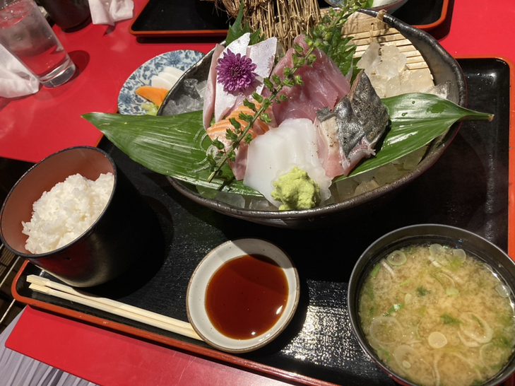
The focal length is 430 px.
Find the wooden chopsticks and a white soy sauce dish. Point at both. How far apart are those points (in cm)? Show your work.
Wooden chopsticks: pixel (111, 306), depth ≈ 37.7 cm
White soy sauce dish: pixel (239, 297), depth ≈ 35.6 cm
Difference in the image plane ≈ 11.3 cm
Depth difference = 37.7 - 35.6 = 2.1 cm
Total distance = √(difference in the image plane² + depth difference²) = √(11.3² + 2.1²) = 11.5 cm
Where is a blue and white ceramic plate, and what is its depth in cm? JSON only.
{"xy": [149, 71], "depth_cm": 54.7}
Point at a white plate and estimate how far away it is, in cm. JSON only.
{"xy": [207, 275], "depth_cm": 36.5}
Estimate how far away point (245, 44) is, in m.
0.383
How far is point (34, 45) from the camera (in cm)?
58.0
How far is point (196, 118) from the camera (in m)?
0.399
